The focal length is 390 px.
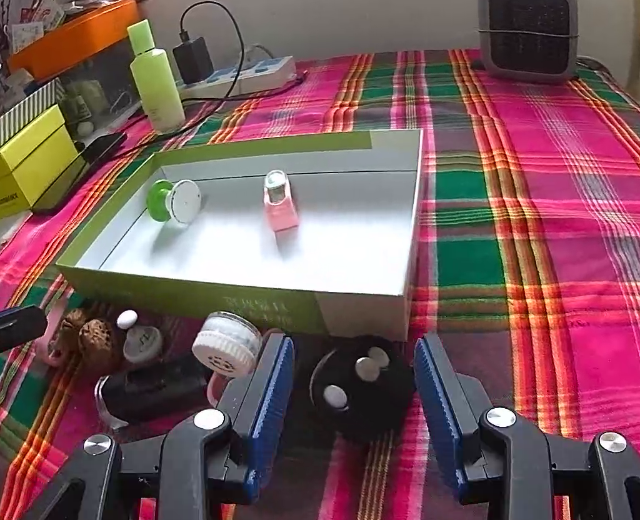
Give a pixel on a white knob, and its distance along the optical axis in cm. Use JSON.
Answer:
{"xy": [138, 337], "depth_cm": 19.5}

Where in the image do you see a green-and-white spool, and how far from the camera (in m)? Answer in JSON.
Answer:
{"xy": [174, 202], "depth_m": 0.269}

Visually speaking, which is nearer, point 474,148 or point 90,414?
point 90,414

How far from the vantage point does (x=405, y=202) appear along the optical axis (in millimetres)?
249

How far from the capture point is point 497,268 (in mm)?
196

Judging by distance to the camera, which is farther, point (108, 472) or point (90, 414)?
point (90, 414)

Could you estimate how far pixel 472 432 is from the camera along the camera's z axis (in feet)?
0.237

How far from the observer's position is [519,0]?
0.307 meters

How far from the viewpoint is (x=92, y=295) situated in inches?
9.54

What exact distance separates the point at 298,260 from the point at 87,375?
156 mm

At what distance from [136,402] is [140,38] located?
0.425 m

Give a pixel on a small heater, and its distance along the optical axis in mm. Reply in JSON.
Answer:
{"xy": [530, 27], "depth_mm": 322}

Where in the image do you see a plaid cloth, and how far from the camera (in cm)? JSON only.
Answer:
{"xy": [604, 267], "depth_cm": 17.5}

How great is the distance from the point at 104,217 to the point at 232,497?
0.897 ft

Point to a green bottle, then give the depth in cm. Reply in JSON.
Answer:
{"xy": [157, 80], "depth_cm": 41.7}

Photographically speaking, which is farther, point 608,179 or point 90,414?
point 608,179

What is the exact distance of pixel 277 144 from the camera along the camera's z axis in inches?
11.34

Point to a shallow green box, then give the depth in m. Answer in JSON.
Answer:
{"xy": [241, 302], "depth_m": 0.187}

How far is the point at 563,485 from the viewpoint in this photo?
2.39 inches

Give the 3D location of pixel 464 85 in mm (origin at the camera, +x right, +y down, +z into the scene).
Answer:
(164, -200, 387)

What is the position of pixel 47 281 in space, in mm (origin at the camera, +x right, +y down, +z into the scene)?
(-251, 21, 289)

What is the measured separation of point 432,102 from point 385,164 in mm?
140

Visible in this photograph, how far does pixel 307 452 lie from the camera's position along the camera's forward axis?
0.496ft
